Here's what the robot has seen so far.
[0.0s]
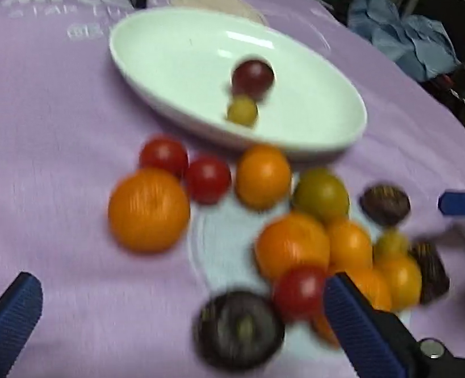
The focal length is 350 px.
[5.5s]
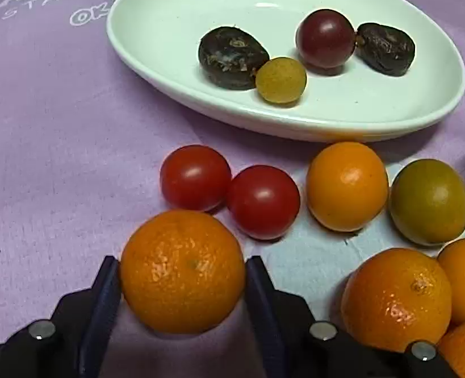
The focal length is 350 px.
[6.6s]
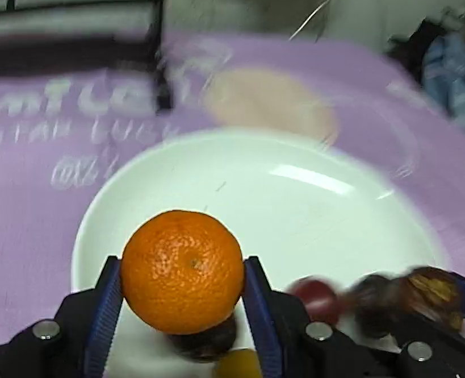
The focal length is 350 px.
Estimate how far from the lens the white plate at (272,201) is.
27.7 centimetres
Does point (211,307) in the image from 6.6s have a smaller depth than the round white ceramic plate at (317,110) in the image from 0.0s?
Yes
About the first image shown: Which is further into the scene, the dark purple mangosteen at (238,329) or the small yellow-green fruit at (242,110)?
The small yellow-green fruit
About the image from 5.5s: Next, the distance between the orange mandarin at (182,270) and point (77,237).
6.4 centimetres
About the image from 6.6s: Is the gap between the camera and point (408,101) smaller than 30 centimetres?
No
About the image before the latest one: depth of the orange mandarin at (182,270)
10.3 centimetres
